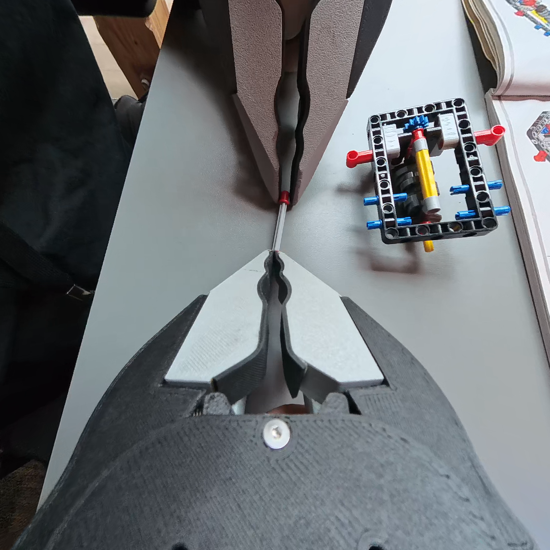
Prompt: Order the spot at (131, 495) and the spot at (67, 184) by distance to the camera: which is closest?
1. the spot at (67, 184) 2. the spot at (131, 495)
Response: 2

Prompt: Order the spot at (31, 103) and the spot at (303, 359) by distance to the camera: which is closest?
1. the spot at (303, 359) 2. the spot at (31, 103)
Response: 1

Prompt: Order the spot at (187, 286) and the spot at (500, 56) by distance to the camera: which is closest?
1. the spot at (500, 56) 2. the spot at (187, 286)
Response: 2

Prompt: Say the depth of the spot at (190, 174).
1. 93 millimetres 2. 51 millimetres 3. 170 millimetres
Response: 3

Prompt: Any idea how far the spot at (303, 359) is from the spot at (31, 103)?
1. 435 millimetres 2. 1632 millimetres 3. 843 millimetres 4. 225 millimetres
Response: 4

Prompt: Distance between the spot at (500, 56) and the spot at (190, 174) please
1. 249 millimetres 2. 130 millimetres 3. 477 millimetres 4. 915 millimetres
Response: 1

